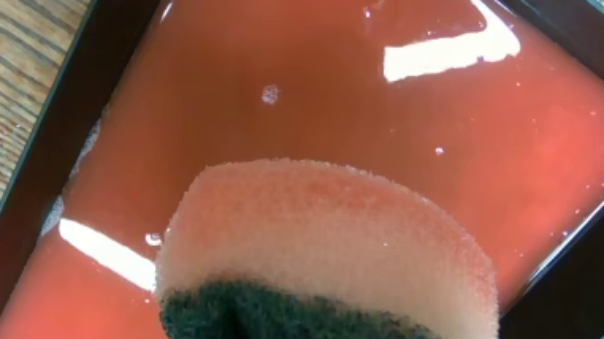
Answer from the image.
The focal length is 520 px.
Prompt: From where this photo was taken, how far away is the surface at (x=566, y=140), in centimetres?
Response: 18.4 cm

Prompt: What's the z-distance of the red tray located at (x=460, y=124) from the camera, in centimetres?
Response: 18.3 cm

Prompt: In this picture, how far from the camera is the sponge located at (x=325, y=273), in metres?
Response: 0.067 m

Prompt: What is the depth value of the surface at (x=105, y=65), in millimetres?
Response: 165 mm

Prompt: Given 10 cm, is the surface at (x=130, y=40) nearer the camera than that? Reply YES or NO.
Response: NO

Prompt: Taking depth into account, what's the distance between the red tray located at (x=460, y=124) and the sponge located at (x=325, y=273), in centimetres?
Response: 13.1 cm

